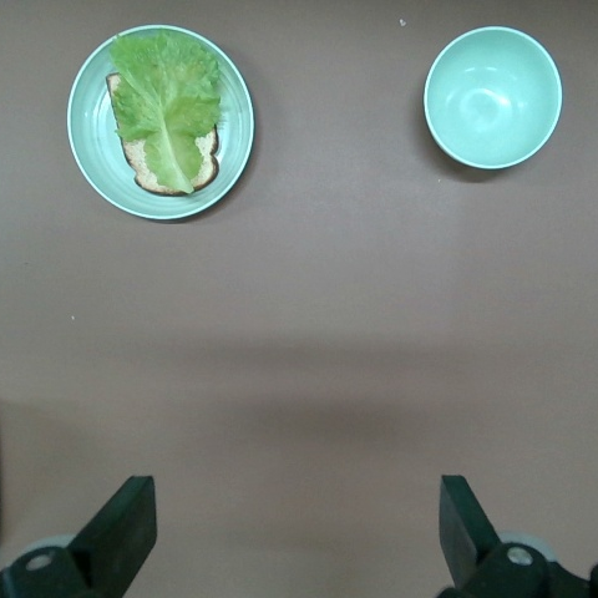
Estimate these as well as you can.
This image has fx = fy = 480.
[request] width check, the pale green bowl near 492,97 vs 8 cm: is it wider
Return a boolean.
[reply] true
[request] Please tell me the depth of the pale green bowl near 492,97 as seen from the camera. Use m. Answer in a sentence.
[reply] Seen from the camera, the pale green bowl near 492,97 lies at a depth of 0.510 m.
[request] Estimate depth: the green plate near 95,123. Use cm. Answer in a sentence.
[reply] From where the picture was taken, the green plate near 95,123 is about 51.7 cm away.
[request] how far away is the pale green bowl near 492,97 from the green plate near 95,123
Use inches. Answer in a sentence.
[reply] Measured in 3D, the distance from the green plate near 95,123 to the pale green bowl near 492,97 is 16.8 in.
